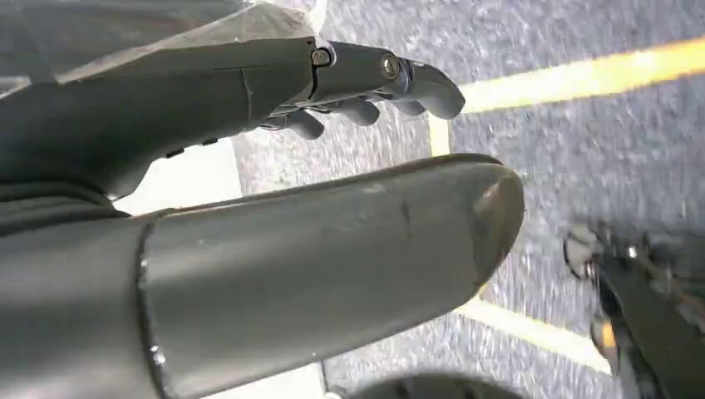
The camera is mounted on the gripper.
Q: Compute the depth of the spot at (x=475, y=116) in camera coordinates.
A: 24.7 in
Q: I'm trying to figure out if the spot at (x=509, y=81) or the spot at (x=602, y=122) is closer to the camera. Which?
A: the spot at (x=602, y=122)
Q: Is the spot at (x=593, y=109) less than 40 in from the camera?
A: yes
